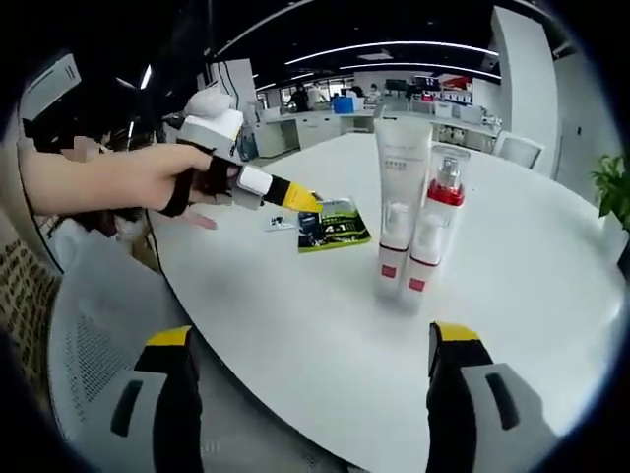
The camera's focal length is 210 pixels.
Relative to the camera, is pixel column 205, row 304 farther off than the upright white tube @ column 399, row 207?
yep

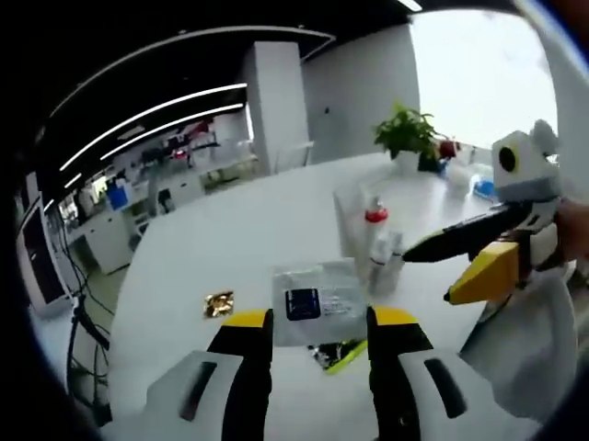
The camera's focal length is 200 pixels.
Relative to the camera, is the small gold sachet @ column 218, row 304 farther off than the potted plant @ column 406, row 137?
nope

